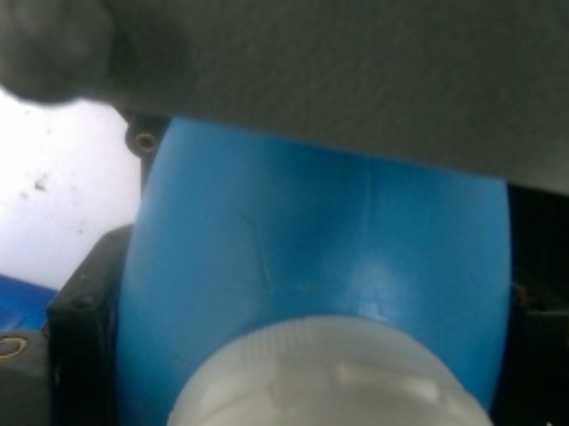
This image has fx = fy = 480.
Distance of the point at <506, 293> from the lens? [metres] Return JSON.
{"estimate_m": 0.079}

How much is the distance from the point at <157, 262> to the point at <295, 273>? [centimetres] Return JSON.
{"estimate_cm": 2.2}

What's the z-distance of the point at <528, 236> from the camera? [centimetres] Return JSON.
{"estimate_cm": 43.7}

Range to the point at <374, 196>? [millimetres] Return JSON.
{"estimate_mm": 66}

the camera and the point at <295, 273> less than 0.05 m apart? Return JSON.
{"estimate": false}

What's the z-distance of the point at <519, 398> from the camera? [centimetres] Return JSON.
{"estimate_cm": 8.0}

